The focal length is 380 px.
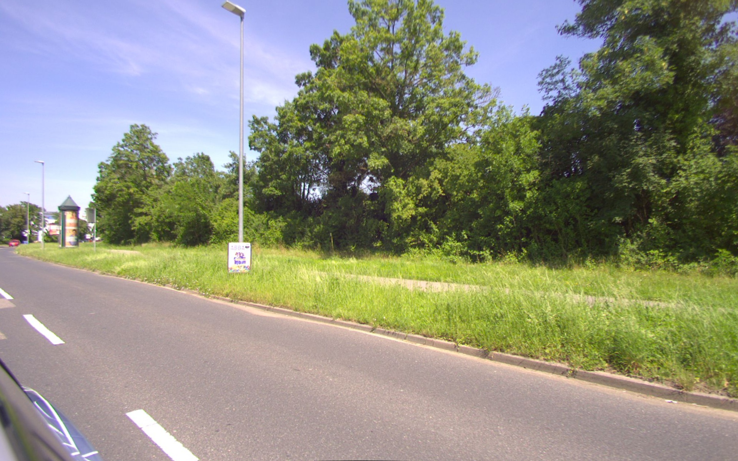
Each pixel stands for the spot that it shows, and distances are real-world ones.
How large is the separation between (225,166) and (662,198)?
41.7 metres

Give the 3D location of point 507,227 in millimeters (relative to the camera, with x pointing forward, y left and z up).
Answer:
(17385, -6536, 79)

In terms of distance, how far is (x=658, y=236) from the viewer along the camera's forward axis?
14.3 m

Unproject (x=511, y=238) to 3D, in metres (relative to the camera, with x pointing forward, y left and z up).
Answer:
(17.83, -6.89, -0.44)

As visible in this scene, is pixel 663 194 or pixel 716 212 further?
pixel 663 194

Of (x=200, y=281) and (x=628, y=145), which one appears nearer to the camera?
(x=200, y=281)

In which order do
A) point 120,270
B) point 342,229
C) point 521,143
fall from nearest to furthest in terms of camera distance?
point 120,270 → point 521,143 → point 342,229

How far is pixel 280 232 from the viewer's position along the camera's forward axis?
31.2 m

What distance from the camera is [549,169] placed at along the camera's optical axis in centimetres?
1670

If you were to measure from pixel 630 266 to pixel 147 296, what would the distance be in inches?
629

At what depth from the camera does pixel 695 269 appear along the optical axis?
12772 mm

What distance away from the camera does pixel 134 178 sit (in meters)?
57.0

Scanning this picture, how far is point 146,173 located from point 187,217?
22.3 meters

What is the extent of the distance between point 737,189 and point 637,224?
392 centimetres

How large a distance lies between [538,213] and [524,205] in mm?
677

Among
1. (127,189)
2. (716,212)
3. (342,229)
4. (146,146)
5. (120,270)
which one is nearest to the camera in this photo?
(716,212)

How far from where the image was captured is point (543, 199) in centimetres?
1656

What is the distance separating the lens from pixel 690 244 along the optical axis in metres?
13.9

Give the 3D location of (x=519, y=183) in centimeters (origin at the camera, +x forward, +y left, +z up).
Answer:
(1732, -703, 199)

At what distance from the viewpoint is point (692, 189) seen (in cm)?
1339

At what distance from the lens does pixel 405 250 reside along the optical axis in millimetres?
22721

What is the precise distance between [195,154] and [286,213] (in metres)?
28.3
